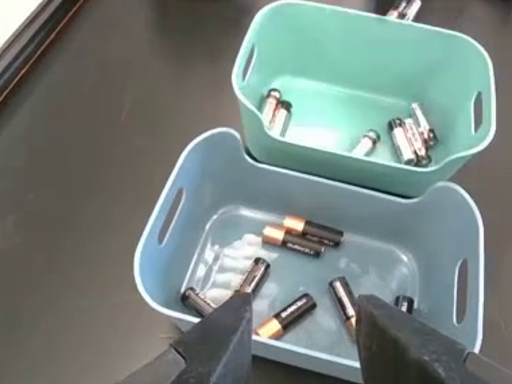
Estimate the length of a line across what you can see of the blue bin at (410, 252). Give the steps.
True span ≈ 20.4 cm
Opposite edges: (150, 220), (481, 301)
Span in pixels = √((481 - 150)² + (301 - 220)²) = 341 px
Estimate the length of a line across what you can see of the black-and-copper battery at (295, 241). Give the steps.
True span ≈ 4.9 cm
Opposite edges: (263, 231), (323, 250)
Span in pixels = √((323 - 263)² + (250 - 231)²) = 63 px
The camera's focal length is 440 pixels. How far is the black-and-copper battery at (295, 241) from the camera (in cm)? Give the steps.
Distance = focal length × true span / span in pixels = 440 × 4.9 / 63 = 34.2 cm
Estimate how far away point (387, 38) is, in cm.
39.3
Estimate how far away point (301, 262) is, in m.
0.34
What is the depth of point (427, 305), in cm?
31.9
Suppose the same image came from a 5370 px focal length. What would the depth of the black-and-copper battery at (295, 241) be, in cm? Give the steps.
Distance = focal length × true span / span in pixels = 5370 × 4.9 / 63 = 417.7 cm
